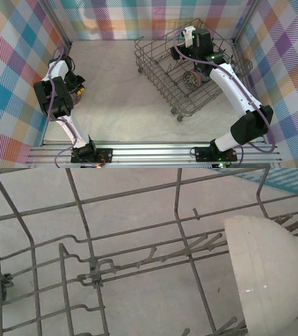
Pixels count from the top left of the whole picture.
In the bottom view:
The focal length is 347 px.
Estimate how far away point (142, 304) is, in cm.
40.8
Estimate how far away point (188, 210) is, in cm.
48.0
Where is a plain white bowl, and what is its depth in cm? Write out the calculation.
Location: (268, 274)
Edge pixels: (260, 218), (285, 325)
Apparent size = sqrt((285 - 260)^2 + (325 - 218)^2) = 110 px
True size ≈ 9.3 cm
Distance = focal length * true size / apparent size = 347 * 9.3 / 110 = 29.3 cm
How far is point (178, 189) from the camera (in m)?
0.39
